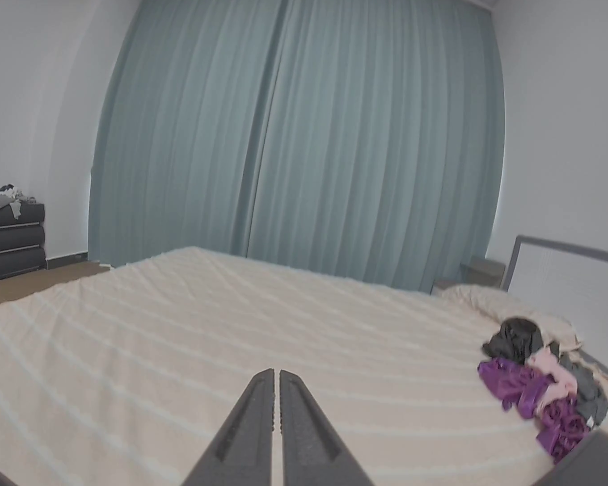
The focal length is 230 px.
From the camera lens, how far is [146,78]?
56.01 inches

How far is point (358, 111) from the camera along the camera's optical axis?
55.43 inches

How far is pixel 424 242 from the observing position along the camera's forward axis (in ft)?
4.878

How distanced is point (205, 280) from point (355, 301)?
58.1 centimetres

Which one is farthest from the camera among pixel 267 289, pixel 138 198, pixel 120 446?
pixel 138 198

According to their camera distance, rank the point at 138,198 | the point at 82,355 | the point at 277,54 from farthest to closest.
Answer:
the point at 138,198
the point at 277,54
the point at 82,355

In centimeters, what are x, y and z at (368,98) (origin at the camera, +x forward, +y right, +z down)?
(139.5, 44.4, -96.2)

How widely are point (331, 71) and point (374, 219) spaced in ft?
3.429

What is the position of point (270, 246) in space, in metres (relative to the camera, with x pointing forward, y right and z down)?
(1.534, -0.225, 0.024)

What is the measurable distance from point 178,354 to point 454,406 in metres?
0.563

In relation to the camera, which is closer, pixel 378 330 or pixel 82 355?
pixel 82 355

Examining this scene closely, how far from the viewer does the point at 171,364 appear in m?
0.344

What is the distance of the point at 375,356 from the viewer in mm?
523

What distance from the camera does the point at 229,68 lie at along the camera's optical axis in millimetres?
1399

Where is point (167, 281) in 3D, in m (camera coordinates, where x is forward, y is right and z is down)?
(0.713, -0.471, 0.131)

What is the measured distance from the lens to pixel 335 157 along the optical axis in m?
1.450

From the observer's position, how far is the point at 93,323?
36.9 centimetres

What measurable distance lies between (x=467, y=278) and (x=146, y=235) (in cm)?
246.7

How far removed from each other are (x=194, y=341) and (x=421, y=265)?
58.61 inches

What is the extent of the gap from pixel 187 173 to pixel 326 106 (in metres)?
1.060

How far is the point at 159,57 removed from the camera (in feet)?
4.590

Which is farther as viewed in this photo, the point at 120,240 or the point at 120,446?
the point at 120,240

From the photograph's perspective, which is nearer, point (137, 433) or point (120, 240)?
point (137, 433)
